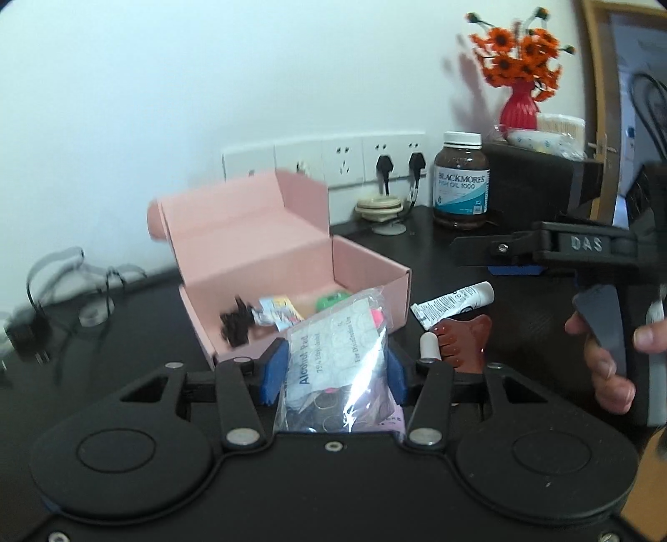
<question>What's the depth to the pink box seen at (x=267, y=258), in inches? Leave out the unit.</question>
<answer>12.0</answer>
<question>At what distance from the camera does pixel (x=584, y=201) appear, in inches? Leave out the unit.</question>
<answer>17.4</answer>
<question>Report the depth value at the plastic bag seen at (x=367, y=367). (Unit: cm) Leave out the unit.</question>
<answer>12.8</answer>
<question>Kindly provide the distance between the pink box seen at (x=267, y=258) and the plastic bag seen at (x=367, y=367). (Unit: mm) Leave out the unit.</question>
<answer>201</answer>
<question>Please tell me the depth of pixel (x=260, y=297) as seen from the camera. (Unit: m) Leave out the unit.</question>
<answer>0.304</answer>
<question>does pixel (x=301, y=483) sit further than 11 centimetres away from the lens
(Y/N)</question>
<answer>N</answer>
